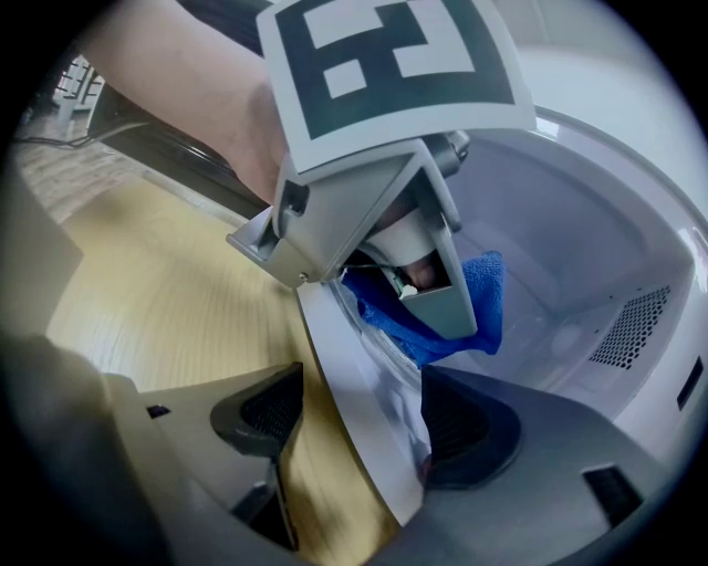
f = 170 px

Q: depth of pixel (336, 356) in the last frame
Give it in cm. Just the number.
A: 11.1
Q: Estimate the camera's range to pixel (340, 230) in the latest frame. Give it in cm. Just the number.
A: 6.3
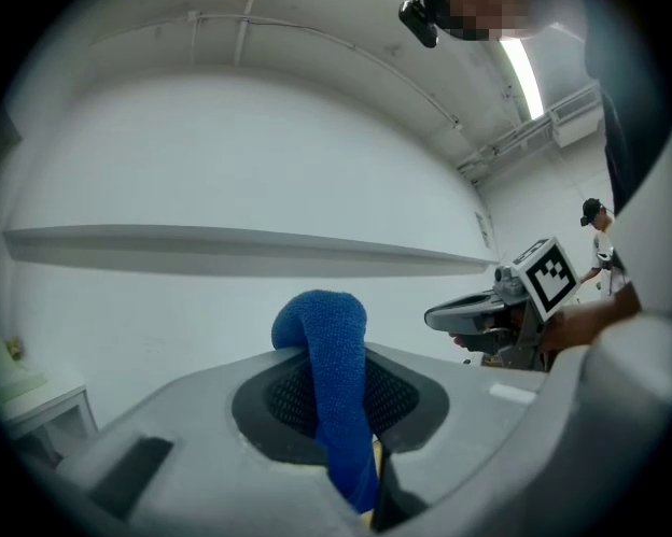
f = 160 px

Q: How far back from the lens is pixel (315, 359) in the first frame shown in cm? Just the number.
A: 13.5
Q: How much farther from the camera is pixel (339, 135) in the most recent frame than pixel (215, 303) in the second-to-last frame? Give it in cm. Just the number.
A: 81.6
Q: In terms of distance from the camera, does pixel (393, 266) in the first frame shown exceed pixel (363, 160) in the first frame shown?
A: yep
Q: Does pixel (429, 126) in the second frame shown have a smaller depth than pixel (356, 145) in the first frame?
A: nope
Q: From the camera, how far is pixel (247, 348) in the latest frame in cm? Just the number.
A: 60.9
